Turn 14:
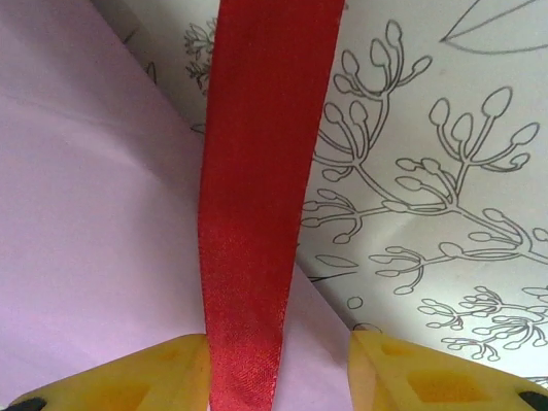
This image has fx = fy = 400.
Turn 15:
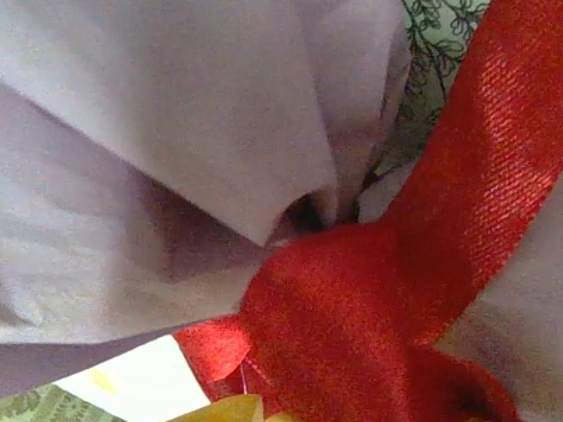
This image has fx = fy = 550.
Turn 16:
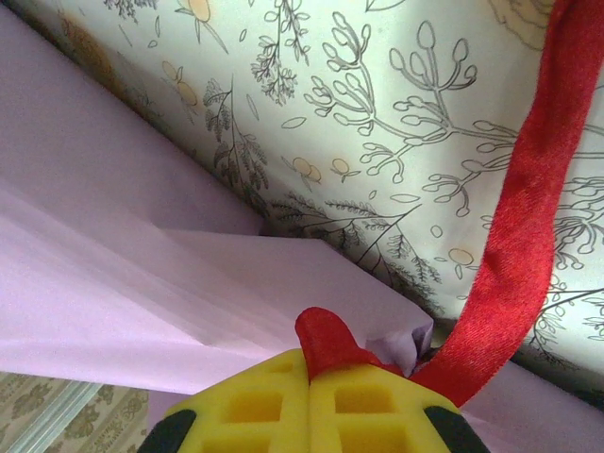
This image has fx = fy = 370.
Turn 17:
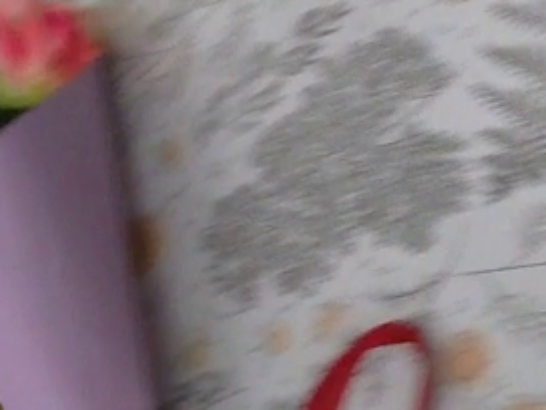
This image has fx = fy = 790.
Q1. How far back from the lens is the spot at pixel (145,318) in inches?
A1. About 16.5 inches

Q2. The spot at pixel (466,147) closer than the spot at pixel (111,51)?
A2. Yes

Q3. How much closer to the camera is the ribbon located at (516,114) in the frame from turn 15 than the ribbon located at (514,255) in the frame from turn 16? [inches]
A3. 1.4 inches

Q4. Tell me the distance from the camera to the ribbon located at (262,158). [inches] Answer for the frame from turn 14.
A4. About 3.4 inches

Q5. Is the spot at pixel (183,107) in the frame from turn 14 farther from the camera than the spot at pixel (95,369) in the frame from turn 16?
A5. No

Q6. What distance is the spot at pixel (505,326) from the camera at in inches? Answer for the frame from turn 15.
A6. About 3.1 inches

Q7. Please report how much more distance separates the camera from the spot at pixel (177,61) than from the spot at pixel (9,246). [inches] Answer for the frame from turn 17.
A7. About 4.0 inches

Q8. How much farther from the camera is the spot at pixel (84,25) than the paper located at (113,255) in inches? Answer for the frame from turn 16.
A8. About 2.1 inches

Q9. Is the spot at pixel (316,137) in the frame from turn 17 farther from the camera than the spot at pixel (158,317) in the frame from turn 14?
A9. Yes

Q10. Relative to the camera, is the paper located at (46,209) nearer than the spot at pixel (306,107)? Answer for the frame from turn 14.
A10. No

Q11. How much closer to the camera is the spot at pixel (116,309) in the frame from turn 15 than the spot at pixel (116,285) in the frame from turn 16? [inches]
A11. 1.6 inches

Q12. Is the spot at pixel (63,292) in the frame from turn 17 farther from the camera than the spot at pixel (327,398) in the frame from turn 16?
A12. Yes

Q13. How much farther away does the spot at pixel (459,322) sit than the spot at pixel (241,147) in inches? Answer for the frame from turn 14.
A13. About 1.0 inches

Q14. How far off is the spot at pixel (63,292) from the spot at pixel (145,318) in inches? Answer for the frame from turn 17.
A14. About 3.5 inches

